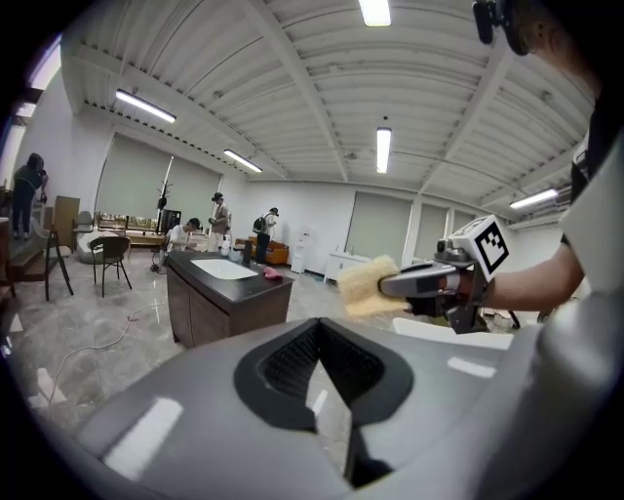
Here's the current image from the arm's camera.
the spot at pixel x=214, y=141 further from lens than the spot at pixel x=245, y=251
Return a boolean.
True

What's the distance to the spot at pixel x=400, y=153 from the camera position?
Roughly 2.14 meters

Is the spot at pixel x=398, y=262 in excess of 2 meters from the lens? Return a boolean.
True

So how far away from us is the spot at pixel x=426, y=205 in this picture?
Roughly 3.19 meters

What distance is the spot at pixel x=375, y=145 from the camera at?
Roughly 2.20 meters

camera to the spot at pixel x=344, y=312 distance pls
Roughly 2.22 meters

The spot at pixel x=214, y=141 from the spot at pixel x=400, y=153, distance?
Roughly 4.14 meters

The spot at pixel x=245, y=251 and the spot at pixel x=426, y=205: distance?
Roughly 4.17 meters

